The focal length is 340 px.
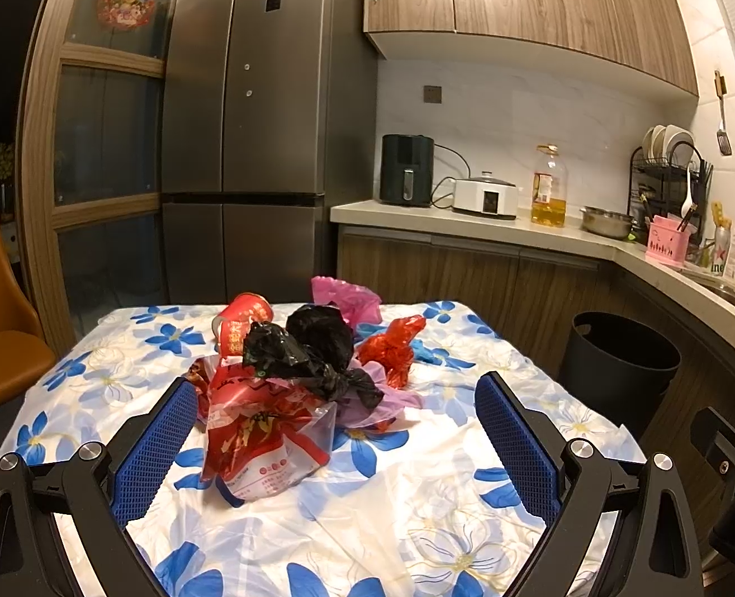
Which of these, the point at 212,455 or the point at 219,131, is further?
the point at 219,131

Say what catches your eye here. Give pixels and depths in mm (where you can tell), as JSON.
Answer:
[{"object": "grey fridge", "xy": [252, 124], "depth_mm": 960}, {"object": "knotted black bag", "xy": [311, 349]}, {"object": "red paper cup", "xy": [246, 314]}, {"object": "black bin", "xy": [621, 362], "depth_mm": 374}, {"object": "pink bag", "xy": [344, 295], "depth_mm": 539}, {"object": "red crinkled wrapper", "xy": [391, 349], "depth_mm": 403}]

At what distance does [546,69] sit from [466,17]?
0.493 meters

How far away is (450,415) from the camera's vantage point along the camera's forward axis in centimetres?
38.5

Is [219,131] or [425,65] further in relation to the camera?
[425,65]

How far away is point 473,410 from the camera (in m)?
0.398

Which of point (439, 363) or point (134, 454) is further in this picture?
point (439, 363)

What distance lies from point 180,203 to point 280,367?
1.176 metres

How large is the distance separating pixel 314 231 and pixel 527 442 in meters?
1.006

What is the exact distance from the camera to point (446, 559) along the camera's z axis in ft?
0.724

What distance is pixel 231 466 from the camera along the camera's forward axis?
22.2 centimetres

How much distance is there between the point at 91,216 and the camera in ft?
2.928

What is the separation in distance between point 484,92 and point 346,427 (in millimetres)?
1583

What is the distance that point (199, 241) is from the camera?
1.162m

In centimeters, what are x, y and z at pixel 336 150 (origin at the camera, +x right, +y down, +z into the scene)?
(-9.9, -50.7, 109.0)

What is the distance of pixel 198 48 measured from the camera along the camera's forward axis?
0.904m

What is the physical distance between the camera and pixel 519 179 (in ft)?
4.643

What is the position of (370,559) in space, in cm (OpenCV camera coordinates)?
(0.8, 20.5, 21.1)
